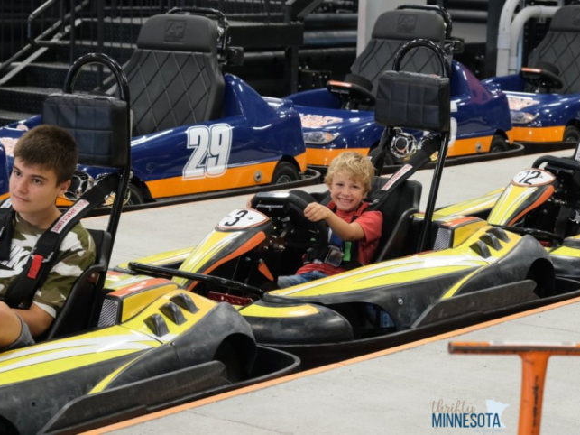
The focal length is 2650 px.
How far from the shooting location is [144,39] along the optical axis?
16566 mm

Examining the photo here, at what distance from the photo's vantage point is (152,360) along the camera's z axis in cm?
713

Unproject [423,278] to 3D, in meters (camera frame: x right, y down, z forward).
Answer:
(0.47, 0.21, 9.32)

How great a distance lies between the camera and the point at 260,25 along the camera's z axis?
68.1 ft

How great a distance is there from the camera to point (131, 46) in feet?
67.5

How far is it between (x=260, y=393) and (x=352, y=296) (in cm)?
160

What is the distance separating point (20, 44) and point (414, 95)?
12.0 metres

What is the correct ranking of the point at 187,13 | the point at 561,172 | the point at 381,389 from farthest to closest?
the point at 187,13
the point at 561,172
the point at 381,389

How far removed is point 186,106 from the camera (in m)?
15.9

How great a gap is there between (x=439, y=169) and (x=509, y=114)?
9580mm

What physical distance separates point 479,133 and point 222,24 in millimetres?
3772

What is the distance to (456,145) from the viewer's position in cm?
1907

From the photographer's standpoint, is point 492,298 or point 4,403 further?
point 492,298

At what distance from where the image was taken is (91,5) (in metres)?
21.0

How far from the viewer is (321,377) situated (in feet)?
25.2

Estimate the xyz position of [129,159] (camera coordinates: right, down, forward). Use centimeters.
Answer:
(-48, -17, 792)

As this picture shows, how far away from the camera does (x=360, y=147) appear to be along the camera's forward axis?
58.2ft

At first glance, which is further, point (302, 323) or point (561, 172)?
point (561, 172)

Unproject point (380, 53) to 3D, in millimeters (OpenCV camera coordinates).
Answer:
(675, -1225, 19810)

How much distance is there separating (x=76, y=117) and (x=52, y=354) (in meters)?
1.40

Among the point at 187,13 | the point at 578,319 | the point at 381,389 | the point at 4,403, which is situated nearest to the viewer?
the point at 4,403

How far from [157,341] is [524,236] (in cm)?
335

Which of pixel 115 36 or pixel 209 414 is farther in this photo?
pixel 115 36
